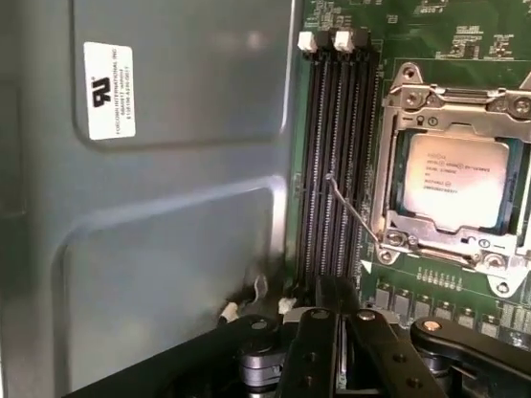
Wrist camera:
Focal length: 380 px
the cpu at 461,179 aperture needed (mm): 43
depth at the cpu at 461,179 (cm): 16.9
